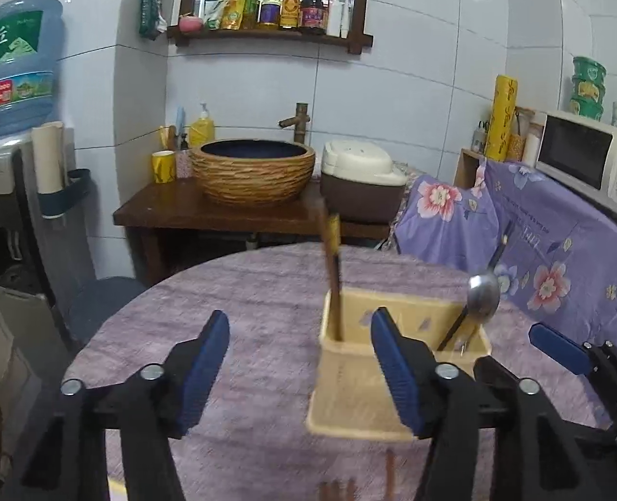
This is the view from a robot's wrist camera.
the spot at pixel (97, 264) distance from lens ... 86cm
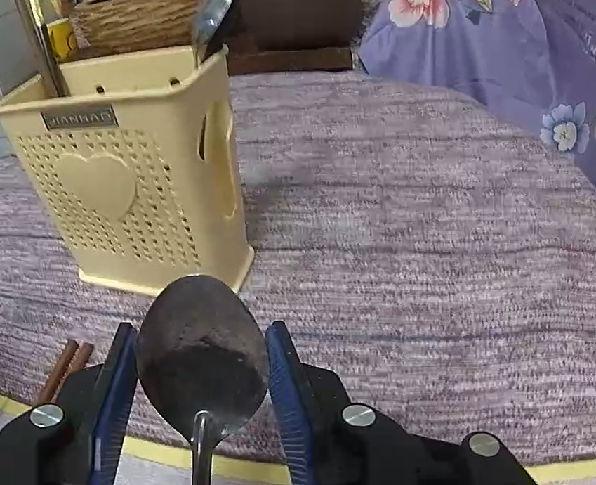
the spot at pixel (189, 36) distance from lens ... 77cm
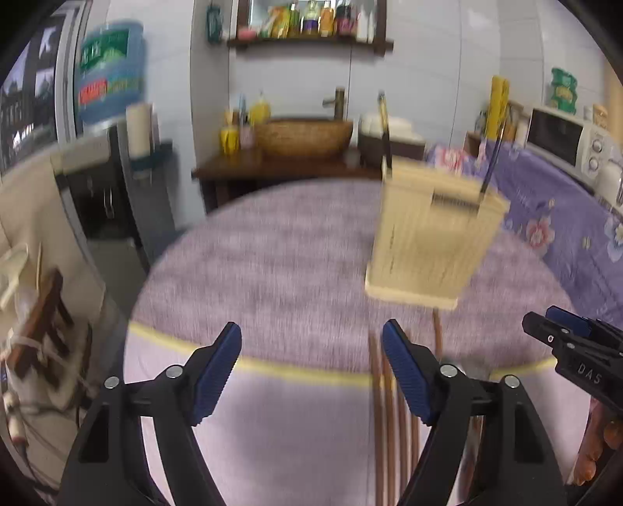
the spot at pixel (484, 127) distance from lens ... 88cm
